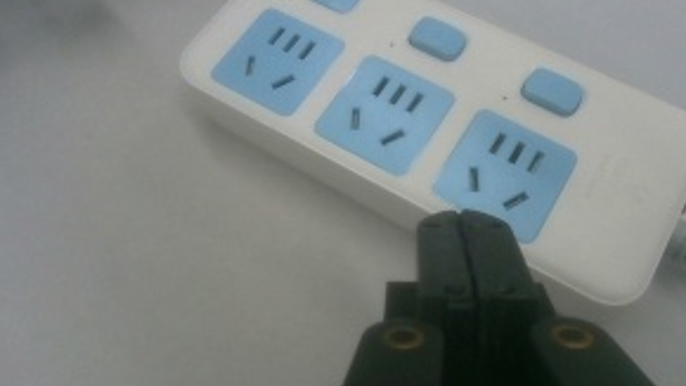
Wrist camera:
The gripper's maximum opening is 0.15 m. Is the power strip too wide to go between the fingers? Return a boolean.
false

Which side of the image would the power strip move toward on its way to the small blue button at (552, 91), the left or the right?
right

